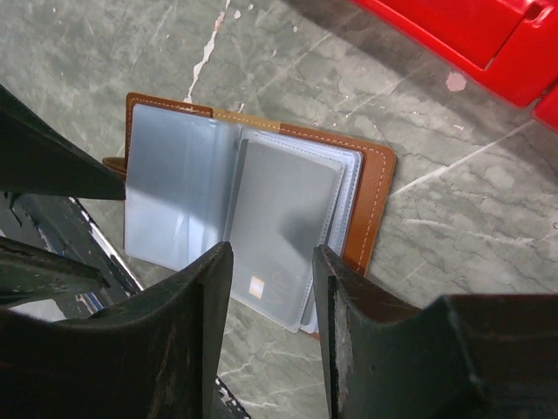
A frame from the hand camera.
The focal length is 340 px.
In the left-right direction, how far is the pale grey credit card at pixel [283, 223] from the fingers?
Right 0.2 centimetres.
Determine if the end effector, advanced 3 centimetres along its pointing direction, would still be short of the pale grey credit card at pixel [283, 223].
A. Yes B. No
B. No
